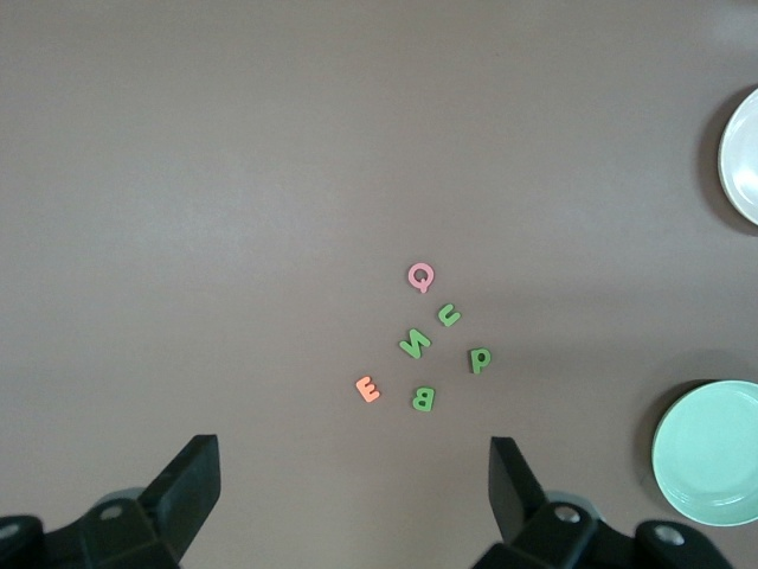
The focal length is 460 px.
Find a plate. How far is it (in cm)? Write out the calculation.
Position in the image: (706, 435)
Opposite edges: (705, 385), (705, 523)
Span in pixels = 523 - 385 = 138 px
Real span ≈ 18.3 cm
Depth = focal length * real span / span in pixels = 460 * 18.3 / 138 = 61.0 cm
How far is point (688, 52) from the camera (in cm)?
58.7
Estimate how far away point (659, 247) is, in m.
0.606
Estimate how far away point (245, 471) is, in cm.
62.7
